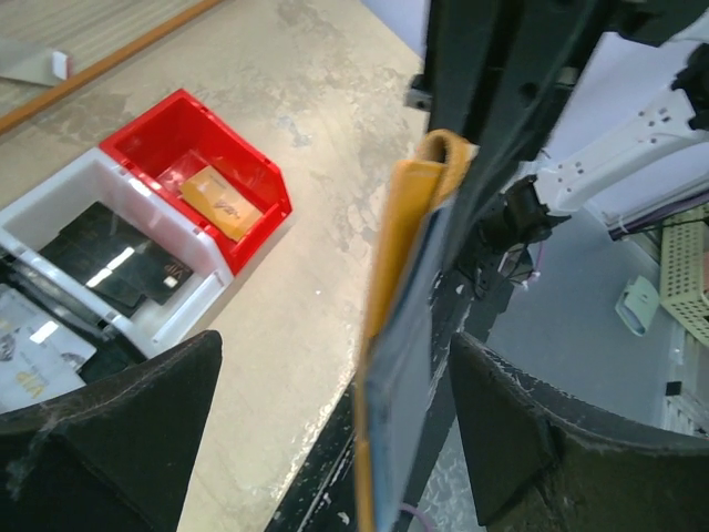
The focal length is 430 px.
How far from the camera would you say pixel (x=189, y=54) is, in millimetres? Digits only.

589

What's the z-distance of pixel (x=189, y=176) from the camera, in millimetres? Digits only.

527

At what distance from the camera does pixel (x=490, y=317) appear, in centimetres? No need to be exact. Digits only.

67

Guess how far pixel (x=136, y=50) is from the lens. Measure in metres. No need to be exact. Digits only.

0.55

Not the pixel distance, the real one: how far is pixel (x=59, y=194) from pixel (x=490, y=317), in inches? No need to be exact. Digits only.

23

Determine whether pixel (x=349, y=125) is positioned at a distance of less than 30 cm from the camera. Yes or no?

No.

